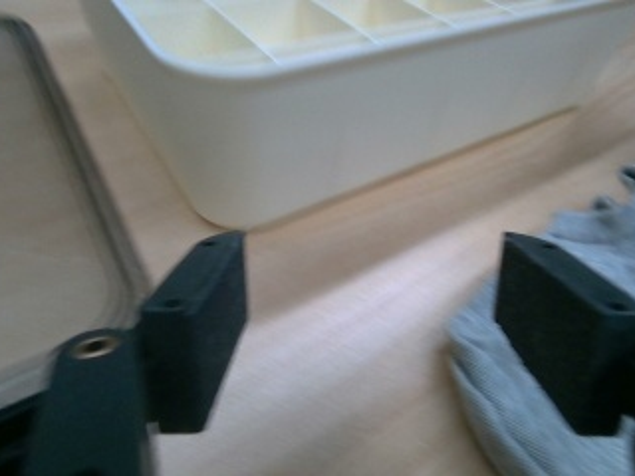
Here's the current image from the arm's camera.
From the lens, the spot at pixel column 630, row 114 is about 293 mm away.
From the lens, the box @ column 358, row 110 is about 164 mm away.
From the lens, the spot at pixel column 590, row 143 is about 262 mm away.
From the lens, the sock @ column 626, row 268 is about 182 mm away.
